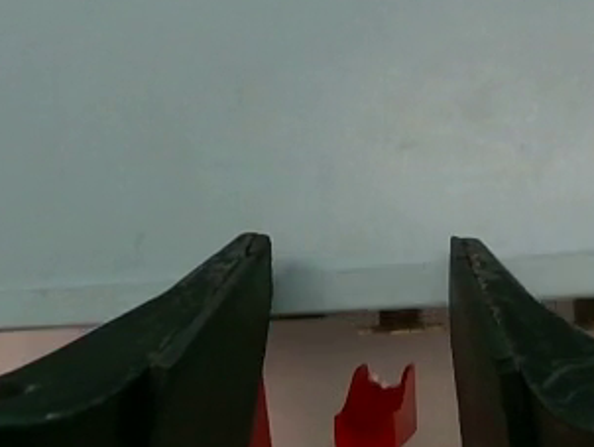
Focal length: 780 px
Operator: farther from camera: the surface at (x=435, y=223) or the surface at (x=46, y=394)? Tell me briefly.
Robot: The surface at (x=435, y=223).
Operator: What's the depth to the surface at (x=349, y=288)? A rough figure will do. Tell me briefly.
Robot: Close to 16 cm.
Operator: Is the gap between the camera and the surface at (x=193, y=207) smaller than 8 cm? Yes or no?
Robot: No.
